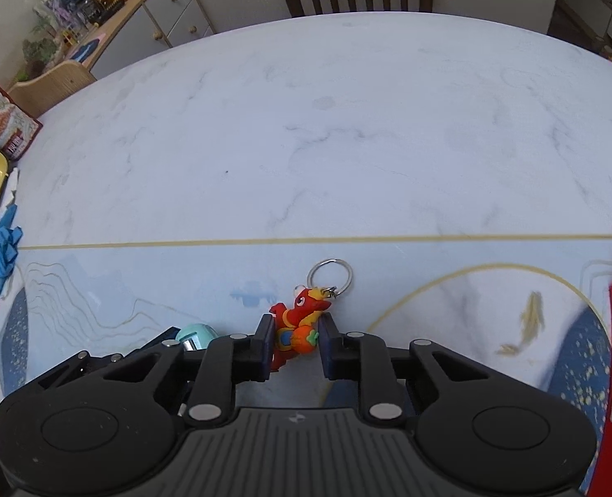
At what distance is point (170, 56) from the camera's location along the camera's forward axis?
34.9cm

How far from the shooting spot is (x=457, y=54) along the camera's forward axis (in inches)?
9.78

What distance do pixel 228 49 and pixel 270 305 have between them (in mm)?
317

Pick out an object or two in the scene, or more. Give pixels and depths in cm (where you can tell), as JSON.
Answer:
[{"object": "white marble table", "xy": [340, 118], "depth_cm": 24.5}, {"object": "red dragon keychain", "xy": [299, 323], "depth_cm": 14.2}, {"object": "metal ring", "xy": [330, 276]}]

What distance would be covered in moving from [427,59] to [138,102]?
13.70 inches

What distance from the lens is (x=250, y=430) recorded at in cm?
5.1

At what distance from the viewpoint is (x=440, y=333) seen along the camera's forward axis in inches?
6.91

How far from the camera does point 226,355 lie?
0.267 feet

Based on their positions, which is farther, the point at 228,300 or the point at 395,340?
the point at 228,300

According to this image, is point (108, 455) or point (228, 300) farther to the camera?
point (228, 300)

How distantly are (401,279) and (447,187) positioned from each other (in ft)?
0.257

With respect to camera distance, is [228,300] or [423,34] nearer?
[228,300]

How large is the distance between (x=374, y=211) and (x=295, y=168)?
7.2 cm

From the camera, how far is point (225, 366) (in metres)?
0.075

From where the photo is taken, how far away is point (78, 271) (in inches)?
10.00

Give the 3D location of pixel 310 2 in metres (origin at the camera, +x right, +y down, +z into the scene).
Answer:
(0.022, -0.735, 0.704)

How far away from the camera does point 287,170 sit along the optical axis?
0.237 m

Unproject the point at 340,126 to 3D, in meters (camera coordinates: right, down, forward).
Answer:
(0.029, -0.101, 0.241)
